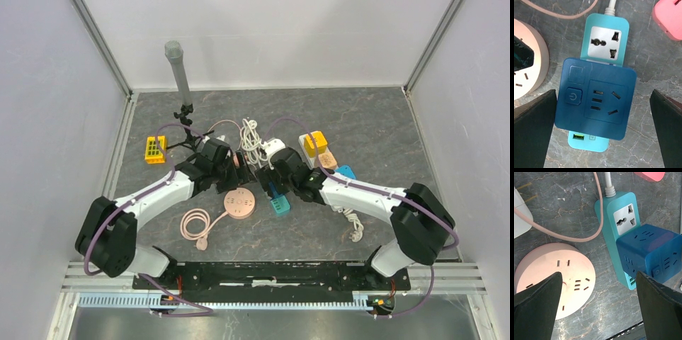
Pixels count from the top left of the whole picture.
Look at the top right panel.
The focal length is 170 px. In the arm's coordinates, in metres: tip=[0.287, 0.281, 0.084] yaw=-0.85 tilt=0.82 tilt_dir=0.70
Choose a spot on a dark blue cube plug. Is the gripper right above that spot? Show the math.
Dark blue cube plug: pixel (597, 98)
Spot straight below the gripper: (603, 92)
Error right in the picture ≈ -0.005 m
Error up in the picture ≈ -0.002 m
Picture right, in the arm's axes = (cos(yaw), sin(yaw)) = (cos(-0.85), sin(-0.85)) = (0.660, -0.751)
Picture up, in the arm's axes = (-sin(yaw), cos(yaw)) = (0.751, 0.660)
Move = error right · picture right + error up · picture up = -0.005 · (0.660, -0.751) + (-0.002) · (0.751, 0.660) = (-0.005, 0.002) m
Target = tip + move = (0.287, 0.281) + (-0.005, 0.002) = (0.282, 0.283) m
Distance to move = √((-0.005)² + 0.002²) = 0.005 m
Lined up (within 0.02 m)? 0.005 < 0.02, so yes
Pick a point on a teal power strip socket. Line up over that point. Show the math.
Teal power strip socket: pixel (606, 37)
Spot straight below the gripper: (603, 92)
Error right in the picture ≈ 0.004 m
Error up in the picture ≈ 0.053 m
Picture right, in the arm's axes = (cos(yaw), sin(yaw)) = (cos(-0.85), sin(-0.85)) = (0.660, -0.751)
Picture up, in the arm's axes = (-sin(yaw), cos(yaw)) = (0.751, 0.660)
Move = error right · picture right + error up · picture up = 0.004 · (0.660, -0.751) + 0.053 · (0.751, 0.660) = (0.042, 0.032) m
Target = tip + move = (0.287, 0.281) + (0.042, 0.032) = (0.329, 0.313) m
Distance to move = √(0.042² + 0.032²) = 0.053 m
Already lined up (within 0.02 m)? 0.053 ≥ 0.02, so no
